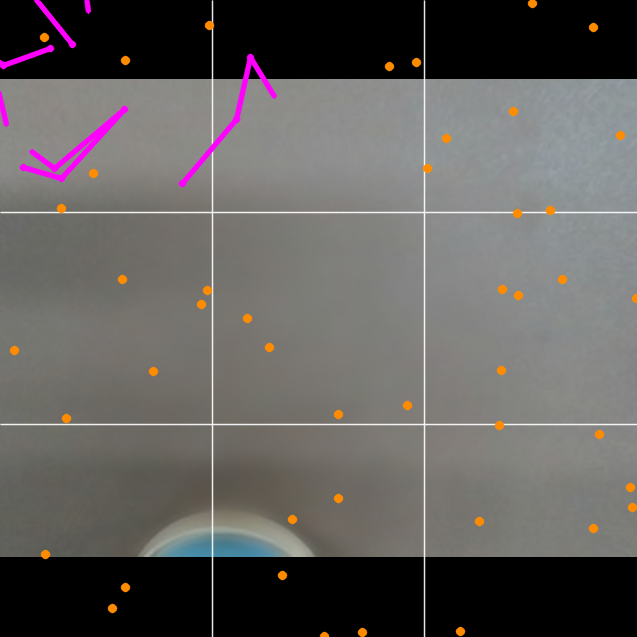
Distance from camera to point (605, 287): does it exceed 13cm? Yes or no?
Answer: yes
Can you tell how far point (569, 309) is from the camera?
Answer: around 26.2cm
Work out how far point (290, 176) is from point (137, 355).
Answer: around 6.9cm
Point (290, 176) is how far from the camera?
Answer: around 25.9cm
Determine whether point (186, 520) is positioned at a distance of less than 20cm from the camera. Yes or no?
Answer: no
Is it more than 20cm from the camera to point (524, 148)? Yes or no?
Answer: yes
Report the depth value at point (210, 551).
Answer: around 24.9cm
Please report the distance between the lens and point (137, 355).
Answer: around 26.6cm
